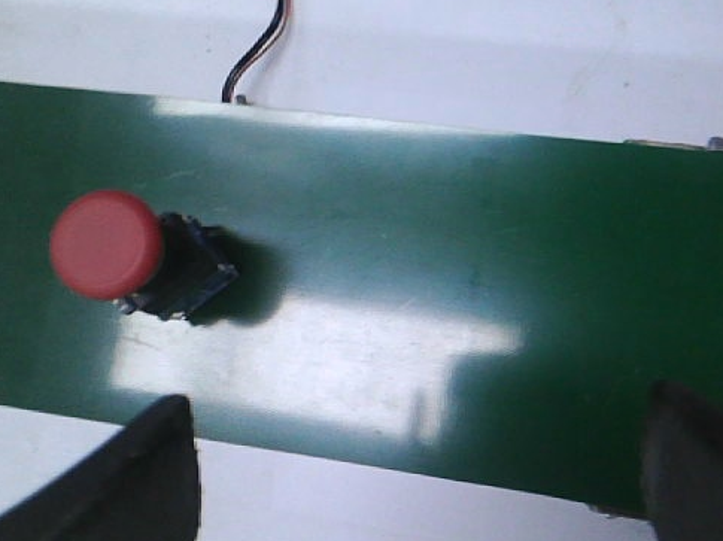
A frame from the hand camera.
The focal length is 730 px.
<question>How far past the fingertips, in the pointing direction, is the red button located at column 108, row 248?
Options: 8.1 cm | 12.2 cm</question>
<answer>12.2 cm</answer>
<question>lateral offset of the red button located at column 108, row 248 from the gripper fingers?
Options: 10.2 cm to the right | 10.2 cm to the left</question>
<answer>10.2 cm to the left</answer>
